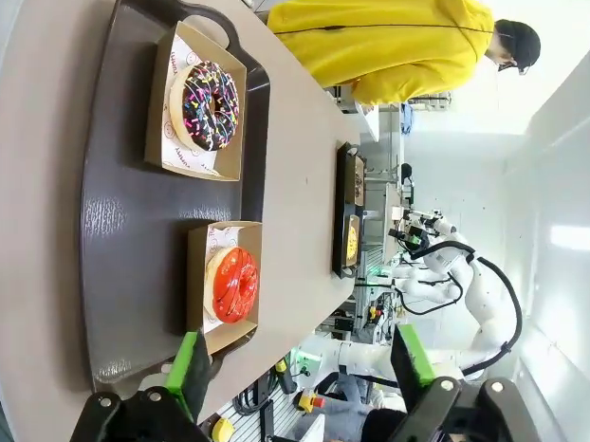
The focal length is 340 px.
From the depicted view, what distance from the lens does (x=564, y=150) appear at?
2572mm

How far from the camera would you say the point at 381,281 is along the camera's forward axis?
3169mm

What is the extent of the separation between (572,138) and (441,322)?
2.499 meters

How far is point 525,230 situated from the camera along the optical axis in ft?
11.883

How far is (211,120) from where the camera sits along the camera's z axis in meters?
0.329

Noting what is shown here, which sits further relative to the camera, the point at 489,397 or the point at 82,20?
the point at 82,20

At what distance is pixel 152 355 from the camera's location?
1.025 feet

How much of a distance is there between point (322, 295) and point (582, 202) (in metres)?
2.836

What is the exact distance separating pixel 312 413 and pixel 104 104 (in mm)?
1353

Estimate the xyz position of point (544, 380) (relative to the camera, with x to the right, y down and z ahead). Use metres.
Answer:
(2.504, 1.599, 2.510)

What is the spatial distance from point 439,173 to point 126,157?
14.040ft

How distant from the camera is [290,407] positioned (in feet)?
3.631

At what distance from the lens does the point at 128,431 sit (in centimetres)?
8.2

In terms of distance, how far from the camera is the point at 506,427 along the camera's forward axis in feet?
0.229

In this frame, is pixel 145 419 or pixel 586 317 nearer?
pixel 145 419

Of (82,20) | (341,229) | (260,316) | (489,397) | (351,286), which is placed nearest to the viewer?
(489,397)

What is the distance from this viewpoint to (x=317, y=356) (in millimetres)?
1108

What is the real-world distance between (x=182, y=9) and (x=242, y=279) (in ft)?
1.033

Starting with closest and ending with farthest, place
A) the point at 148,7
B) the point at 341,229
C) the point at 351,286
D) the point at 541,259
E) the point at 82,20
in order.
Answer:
1. the point at 82,20
2. the point at 148,7
3. the point at 341,229
4. the point at 351,286
5. the point at 541,259

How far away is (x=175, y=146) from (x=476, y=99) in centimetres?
432.7

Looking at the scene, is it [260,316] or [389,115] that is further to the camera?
[389,115]

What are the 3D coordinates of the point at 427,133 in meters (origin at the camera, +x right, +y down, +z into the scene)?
(1.650, -1.099, 3.978)

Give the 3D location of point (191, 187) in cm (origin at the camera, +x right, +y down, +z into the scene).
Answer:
(-11.6, -3.8, 37.0)
